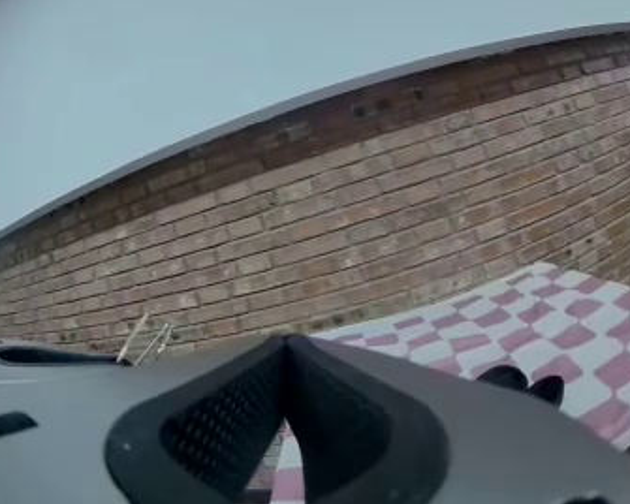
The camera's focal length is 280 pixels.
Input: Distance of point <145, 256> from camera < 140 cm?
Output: yes
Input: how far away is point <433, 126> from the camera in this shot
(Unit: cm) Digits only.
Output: 77.0
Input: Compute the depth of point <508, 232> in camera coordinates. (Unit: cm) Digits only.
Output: 80.6
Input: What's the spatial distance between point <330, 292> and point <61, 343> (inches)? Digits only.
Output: 48.6
